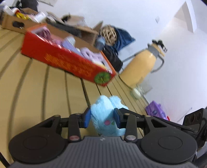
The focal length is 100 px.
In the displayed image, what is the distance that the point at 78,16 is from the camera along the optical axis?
0.595 m

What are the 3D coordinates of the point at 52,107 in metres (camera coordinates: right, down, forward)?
(-0.098, 0.042, 0.166)

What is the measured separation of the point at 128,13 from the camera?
867 mm

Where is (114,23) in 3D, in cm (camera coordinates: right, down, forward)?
(12.1, -71.2, 91.6)

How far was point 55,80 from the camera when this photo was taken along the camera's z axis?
8.92 inches

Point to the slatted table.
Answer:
(32,90)

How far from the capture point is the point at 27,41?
0.571 ft

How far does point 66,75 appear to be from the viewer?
0.899 ft

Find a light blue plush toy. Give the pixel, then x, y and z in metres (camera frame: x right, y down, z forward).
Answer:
[105, 103], at (0.003, 0.027, 0.153)

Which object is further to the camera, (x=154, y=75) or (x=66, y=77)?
(x=154, y=75)

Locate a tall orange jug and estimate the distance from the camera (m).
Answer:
(140, 65), 0.512 m

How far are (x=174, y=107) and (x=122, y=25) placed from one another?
1842 millimetres

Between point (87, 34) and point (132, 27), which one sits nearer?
point (87, 34)

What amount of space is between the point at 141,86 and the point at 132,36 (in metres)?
0.925

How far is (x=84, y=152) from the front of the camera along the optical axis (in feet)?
0.151

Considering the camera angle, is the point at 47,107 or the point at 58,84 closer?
the point at 47,107

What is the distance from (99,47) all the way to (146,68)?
1.167 ft

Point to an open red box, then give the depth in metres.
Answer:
[67, 62], 0.258 metres

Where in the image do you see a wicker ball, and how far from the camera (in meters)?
(109, 33), 0.850 meters

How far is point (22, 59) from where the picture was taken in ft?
0.603

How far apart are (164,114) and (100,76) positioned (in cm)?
34.0

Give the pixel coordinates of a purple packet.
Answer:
[155,110]

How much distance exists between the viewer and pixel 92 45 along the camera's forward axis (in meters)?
0.643
